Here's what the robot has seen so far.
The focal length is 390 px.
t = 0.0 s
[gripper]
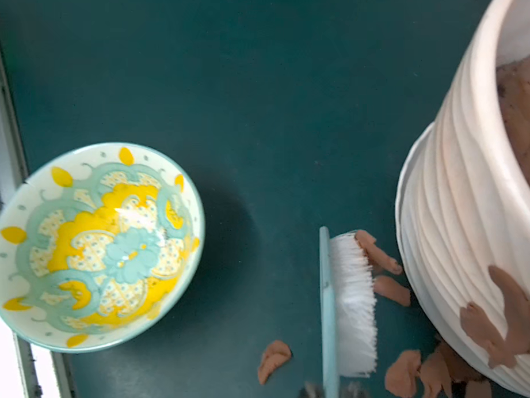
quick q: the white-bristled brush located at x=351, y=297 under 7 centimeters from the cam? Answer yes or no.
No
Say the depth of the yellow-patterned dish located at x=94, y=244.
About 29.2 centimeters.
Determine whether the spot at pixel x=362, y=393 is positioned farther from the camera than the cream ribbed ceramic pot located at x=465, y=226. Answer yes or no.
No
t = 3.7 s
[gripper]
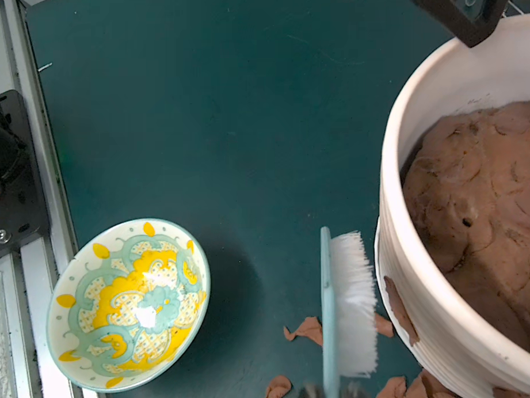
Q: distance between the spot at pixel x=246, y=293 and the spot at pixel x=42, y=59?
42.3 centimeters
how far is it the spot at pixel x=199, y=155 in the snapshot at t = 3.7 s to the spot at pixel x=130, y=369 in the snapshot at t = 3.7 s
Looks like 20.9 centimeters.
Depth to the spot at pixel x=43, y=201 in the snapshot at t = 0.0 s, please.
I'd say 27.2 centimeters.
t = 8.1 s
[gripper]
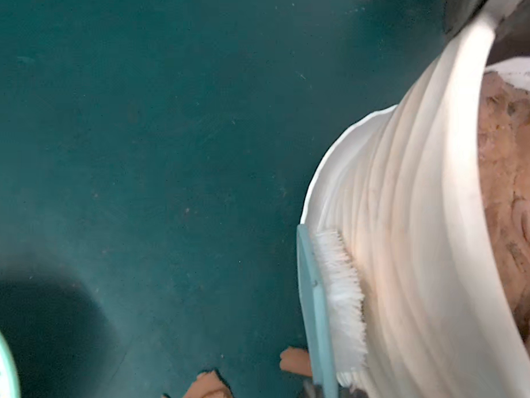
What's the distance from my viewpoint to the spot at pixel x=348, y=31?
Roughly 33.5 centimeters.
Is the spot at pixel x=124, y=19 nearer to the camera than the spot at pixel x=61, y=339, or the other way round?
It looks like the spot at pixel x=61, y=339 is nearer.
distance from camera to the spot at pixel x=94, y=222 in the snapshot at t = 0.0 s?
Around 29.3 centimeters.
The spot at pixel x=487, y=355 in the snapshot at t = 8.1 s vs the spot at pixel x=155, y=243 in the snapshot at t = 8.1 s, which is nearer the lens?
The spot at pixel x=487, y=355 in the snapshot at t = 8.1 s is nearer the lens.
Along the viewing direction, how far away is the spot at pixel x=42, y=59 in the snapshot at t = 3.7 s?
It's roughly 55.6 centimeters from the lens.
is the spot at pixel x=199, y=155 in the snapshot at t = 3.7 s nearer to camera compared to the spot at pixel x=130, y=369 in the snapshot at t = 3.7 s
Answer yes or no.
No
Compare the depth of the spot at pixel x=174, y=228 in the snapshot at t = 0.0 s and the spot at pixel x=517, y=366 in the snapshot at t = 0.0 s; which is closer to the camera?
The spot at pixel x=517, y=366 in the snapshot at t = 0.0 s, I think.
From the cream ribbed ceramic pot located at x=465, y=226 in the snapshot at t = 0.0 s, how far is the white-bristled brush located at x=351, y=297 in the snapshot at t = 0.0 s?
About 7.0 centimeters, straight-line.
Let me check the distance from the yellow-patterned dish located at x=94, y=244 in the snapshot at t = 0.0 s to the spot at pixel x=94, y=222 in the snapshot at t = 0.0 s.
approx 1.4 centimeters
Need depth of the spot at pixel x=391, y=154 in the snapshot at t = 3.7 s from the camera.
19.0 centimeters, roughly.
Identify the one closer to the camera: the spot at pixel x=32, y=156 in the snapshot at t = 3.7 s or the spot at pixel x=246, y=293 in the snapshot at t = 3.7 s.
The nearer one is the spot at pixel x=246, y=293 in the snapshot at t = 3.7 s.
